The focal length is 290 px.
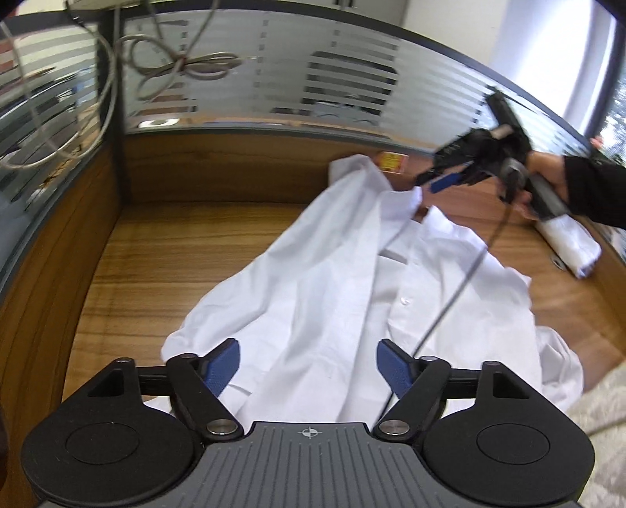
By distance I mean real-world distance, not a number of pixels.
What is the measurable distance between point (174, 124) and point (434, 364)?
0.435 meters

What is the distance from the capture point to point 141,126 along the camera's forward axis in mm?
340

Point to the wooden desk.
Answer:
(163, 249)

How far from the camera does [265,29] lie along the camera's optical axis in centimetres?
28.7

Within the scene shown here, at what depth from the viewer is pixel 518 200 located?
268mm

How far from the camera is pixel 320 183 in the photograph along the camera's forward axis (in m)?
0.488

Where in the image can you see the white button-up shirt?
(333, 280)

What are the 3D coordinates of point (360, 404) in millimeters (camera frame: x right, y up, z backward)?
(43, -129, -245)

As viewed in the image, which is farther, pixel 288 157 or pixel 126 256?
pixel 288 157

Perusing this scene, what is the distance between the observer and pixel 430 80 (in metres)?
0.389

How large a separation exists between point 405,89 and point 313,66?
159 millimetres

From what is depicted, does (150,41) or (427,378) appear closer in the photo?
(427,378)

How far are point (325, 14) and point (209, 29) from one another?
156 mm

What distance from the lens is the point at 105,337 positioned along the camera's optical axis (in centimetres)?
25.4

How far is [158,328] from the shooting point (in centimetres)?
28.2

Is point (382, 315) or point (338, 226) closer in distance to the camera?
point (382, 315)

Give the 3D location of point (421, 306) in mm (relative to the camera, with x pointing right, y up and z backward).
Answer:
(128, -49, -327)

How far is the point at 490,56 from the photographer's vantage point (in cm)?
81.4

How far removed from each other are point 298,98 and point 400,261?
0.922 ft
